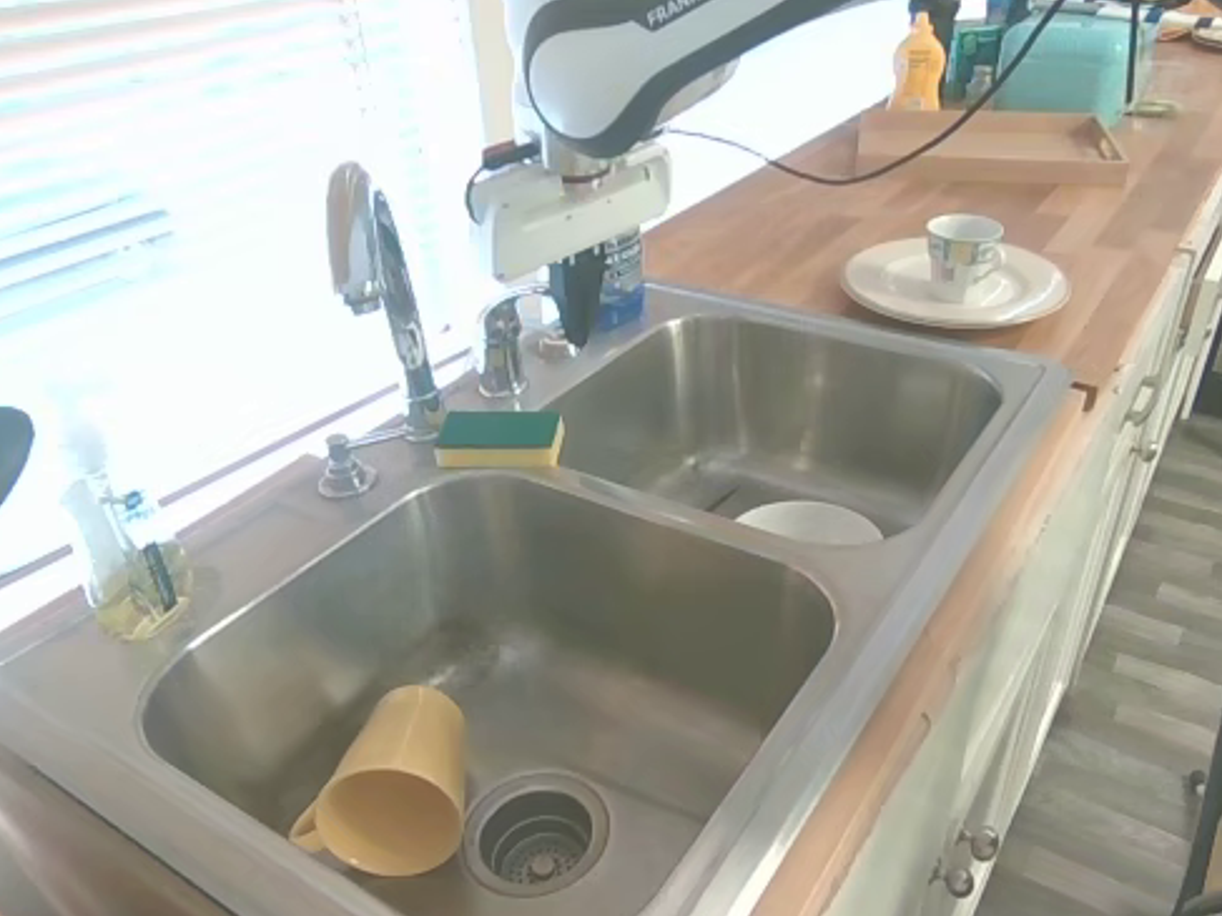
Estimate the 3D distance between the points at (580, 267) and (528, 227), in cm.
8.1
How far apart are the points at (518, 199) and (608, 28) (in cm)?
19.3
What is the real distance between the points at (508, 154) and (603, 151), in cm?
13.6
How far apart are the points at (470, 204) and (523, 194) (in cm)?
4.1
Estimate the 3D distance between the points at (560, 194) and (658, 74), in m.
0.21
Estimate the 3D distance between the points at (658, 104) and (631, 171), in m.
0.23
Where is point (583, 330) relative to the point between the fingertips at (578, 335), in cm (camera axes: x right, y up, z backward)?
0.6, 0.2, 1.6
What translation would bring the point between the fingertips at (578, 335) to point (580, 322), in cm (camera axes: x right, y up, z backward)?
0.5, 0.8, 2.3
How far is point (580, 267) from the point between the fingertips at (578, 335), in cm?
7.4
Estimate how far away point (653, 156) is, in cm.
83.6
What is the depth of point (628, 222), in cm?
85.5
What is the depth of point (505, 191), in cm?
74.5
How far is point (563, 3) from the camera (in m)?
0.60
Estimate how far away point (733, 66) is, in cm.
70.4
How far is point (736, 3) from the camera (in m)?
0.56
